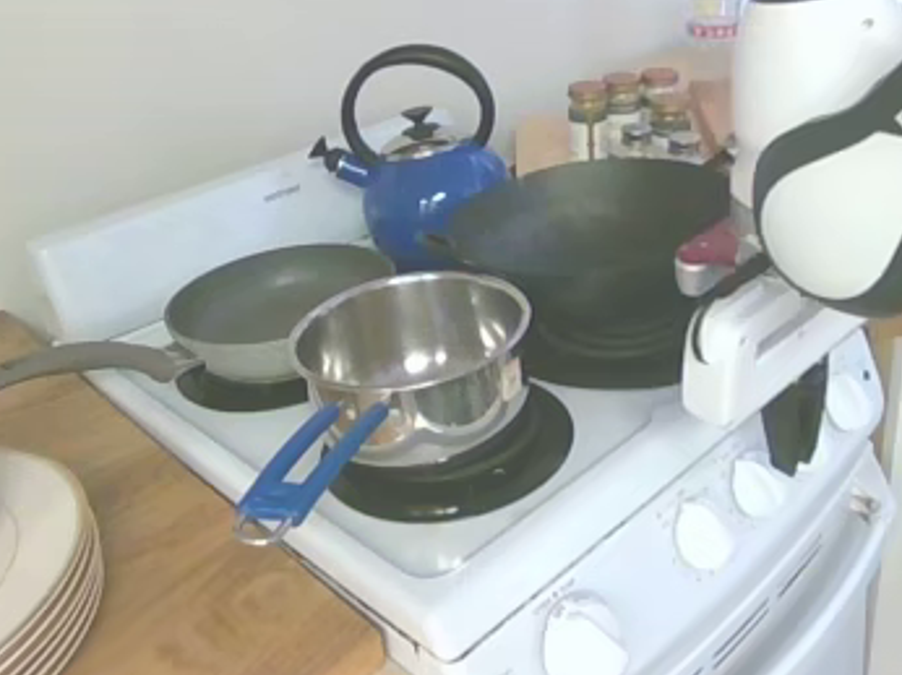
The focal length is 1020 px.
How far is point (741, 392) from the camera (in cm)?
61.4
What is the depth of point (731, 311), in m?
0.600
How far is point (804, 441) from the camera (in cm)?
70.6
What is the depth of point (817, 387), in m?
0.694
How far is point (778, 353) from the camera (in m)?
0.630
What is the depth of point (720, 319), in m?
0.599
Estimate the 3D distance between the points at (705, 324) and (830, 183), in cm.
16.0
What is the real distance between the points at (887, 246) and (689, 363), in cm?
19.4
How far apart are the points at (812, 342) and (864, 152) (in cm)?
24.0
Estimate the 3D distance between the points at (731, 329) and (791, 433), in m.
0.148
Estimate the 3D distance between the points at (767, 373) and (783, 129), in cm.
15.8
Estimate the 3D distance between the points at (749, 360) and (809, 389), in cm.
10.6
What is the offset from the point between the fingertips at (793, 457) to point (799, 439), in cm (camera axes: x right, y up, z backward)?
-0.4, 1.9, 2.7
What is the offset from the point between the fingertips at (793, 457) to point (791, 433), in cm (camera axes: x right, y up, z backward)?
-1.0, 2.4, 2.9
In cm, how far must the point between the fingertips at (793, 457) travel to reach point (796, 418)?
5.3
